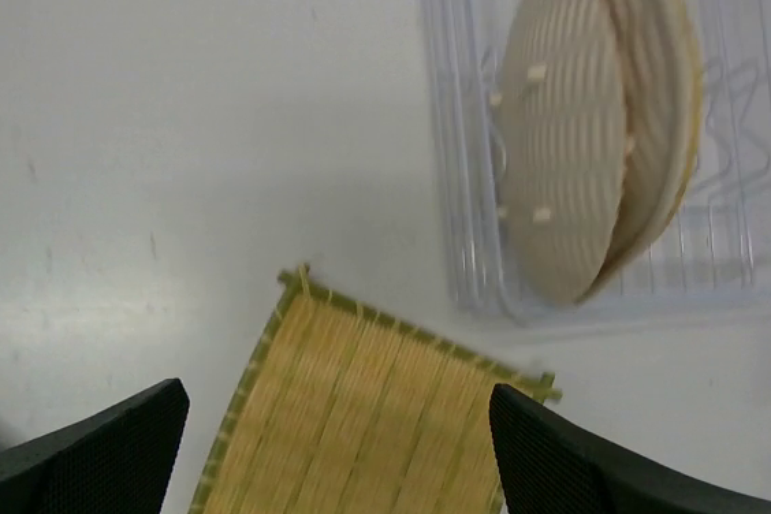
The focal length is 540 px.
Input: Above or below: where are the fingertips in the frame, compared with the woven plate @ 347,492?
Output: Above
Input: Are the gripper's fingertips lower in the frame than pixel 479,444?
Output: No
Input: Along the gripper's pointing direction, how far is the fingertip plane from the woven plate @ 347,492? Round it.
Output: Approx. 7 cm
